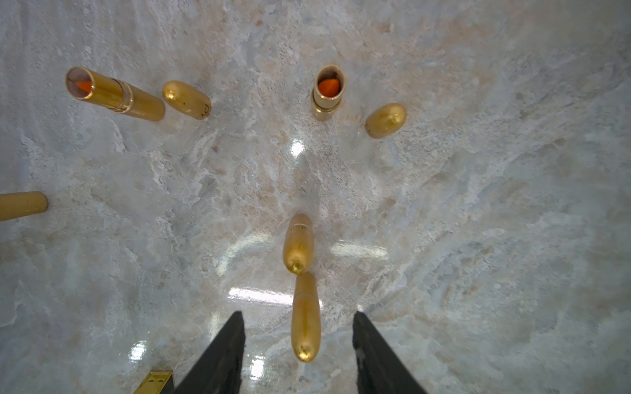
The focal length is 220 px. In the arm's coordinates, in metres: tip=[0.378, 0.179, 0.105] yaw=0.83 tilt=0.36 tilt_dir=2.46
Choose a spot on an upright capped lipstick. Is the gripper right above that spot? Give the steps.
Upright capped lipstick: pixel (305, 317)
Spot straight below the gripper: (305, 247)
Gap right in the image ≈ 0.000 m
Gap up in the image ≈ -0.023 m
Image right, in the arm's axes = (cos(yaw), sin(yaw)) = (cos(0.83), sin(0.83)) = (0.675, 0.738)
Image up, in the arm's axes = (-sin(yaw), cos(yaw)) = (-0.738, 0.675)
Move = gap right × image right + gap up × image up = 0.000 × (0.675, 0.738) + (-0.023) × (-0.738, 0.675) = (0.017, -0.016) m
Goal = tip + move = (0.378, 0.179) + (0.017, -0.016) = (0.395, 0.163) m
Distance to move = √(0.017² + (-0.016)²) = 0.023 m
Lined up (within 0.02 m)? 0.023 ≥ 0.02, so no
